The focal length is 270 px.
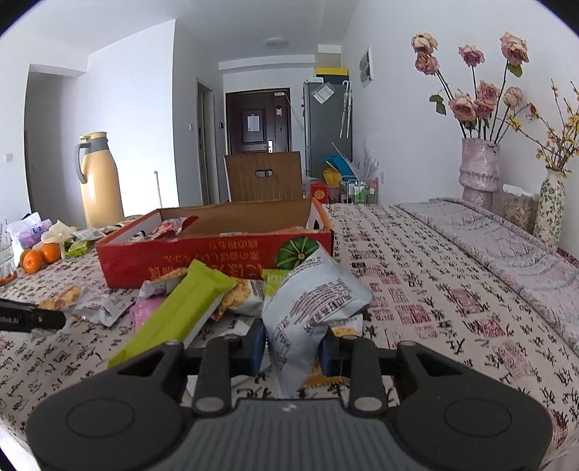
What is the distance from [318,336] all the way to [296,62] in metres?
4.847

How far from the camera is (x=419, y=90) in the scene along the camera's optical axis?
1081 mm

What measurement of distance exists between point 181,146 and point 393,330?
3.137 meters

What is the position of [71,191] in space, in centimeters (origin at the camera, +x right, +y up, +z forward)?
(-291.5, 94.0, 260.6)

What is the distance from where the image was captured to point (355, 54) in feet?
7.066

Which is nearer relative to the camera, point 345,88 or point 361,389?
point 361,389

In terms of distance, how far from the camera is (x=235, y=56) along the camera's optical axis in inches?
135.50

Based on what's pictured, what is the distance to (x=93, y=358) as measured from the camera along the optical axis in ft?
0.650

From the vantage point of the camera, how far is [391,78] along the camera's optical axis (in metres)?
1.416

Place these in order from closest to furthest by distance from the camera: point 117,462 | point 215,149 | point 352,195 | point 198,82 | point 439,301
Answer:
1. point 117,462
2. point 439,301
3. point 352,195
4. point 198,82
5. point 215,149

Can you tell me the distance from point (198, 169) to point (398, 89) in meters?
2.747

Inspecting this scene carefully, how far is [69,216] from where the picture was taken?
107.97 inches

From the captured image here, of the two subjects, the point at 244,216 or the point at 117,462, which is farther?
the point at 244,216

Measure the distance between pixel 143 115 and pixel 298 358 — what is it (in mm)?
3200

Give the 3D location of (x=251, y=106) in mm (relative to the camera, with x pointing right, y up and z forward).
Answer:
(-703, 2770, 4206)

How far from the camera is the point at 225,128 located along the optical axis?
434.7 centimetres

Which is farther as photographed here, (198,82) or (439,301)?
(198,82)

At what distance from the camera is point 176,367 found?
0.074 metres

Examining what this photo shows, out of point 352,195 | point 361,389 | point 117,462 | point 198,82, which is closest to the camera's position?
point 117,462

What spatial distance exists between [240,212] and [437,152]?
102.8 centimetres

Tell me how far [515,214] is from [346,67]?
3.226 metres

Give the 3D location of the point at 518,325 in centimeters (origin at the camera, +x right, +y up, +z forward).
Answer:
(25.4, -7.1, 21.4)

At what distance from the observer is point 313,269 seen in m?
0.127
